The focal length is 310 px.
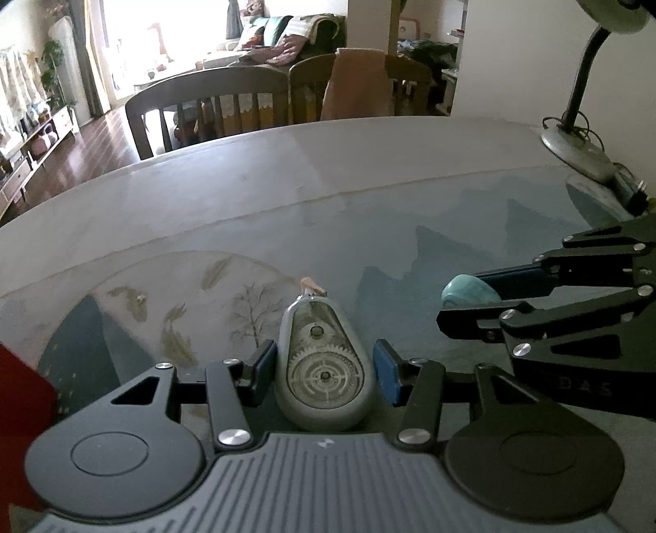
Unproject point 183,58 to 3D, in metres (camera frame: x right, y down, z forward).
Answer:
(-1.917, -2.917, 3.068)

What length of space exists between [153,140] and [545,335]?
2.928 m

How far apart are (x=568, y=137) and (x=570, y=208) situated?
0.247 meters

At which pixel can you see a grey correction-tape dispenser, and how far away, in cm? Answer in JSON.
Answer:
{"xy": [323, 364], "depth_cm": 14.2}

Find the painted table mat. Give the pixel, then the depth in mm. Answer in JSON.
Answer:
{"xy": [410, 229], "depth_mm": 246}

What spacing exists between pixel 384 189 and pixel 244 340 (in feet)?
0.629

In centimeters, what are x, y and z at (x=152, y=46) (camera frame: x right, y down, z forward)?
(-239.0, -314.5, 285.2)

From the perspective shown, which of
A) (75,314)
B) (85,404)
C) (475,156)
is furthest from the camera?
(475,156)

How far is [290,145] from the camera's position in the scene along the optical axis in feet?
1.126

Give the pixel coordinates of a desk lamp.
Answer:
(581, 135)

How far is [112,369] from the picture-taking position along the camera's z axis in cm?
15.9

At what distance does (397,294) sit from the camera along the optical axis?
7.97 inches

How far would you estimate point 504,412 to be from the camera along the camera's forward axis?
0.201 feet

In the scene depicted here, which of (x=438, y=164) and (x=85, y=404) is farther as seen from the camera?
(x=438, y=164)

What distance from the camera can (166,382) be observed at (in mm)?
80

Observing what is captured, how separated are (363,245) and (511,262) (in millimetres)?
127

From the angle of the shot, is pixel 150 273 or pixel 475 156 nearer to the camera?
pixel 150 273

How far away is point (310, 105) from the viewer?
80.3 cm

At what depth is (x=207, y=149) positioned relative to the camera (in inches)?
13.57

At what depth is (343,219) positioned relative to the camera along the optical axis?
0.252m
